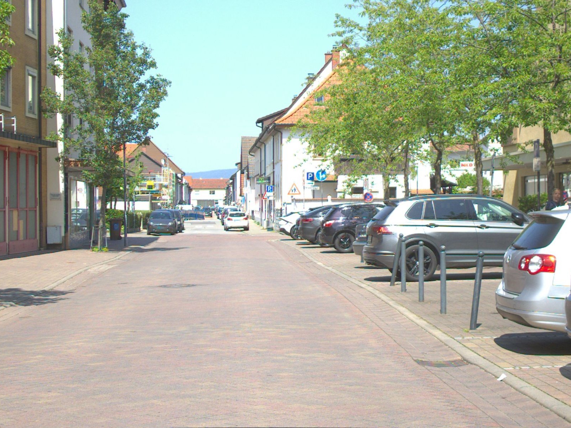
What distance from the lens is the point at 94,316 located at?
1794 centimetres

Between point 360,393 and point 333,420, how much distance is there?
1.62 m

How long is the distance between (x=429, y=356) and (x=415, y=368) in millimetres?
1108

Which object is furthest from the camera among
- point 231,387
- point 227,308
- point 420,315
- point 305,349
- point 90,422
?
point 227,308

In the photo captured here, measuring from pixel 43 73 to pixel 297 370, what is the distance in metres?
32.0

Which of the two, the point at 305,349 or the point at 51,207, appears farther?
the point at 51,207

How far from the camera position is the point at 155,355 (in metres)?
12.5

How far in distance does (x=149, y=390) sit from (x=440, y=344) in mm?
4911

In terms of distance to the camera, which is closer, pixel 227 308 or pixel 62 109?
pixel 227 308

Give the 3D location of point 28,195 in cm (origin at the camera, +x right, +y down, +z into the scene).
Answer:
(-847, -61, 4008)

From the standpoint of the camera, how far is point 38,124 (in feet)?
136

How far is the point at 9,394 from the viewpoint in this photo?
32.6ft

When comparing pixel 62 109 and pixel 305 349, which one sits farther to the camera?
pixel 62 109

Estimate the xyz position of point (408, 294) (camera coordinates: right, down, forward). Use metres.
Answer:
(2.01, 1.32, 20.07)

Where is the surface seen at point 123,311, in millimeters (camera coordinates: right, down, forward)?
(-2465, 1482, 18585)

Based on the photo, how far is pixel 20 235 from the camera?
39.0 meters

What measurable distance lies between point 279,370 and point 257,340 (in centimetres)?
271

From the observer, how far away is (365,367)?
12.0 meters

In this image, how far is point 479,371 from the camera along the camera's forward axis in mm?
11996

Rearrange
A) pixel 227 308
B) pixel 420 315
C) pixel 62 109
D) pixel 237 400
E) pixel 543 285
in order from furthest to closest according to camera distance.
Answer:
1. pixel 62 109
2. pixel 227 308
3. pixel 420 315
4. pixel 543 285
5. pixel 237 400

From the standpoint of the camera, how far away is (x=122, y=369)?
37.9ft

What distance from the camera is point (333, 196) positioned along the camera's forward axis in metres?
76.2

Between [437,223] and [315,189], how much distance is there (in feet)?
133
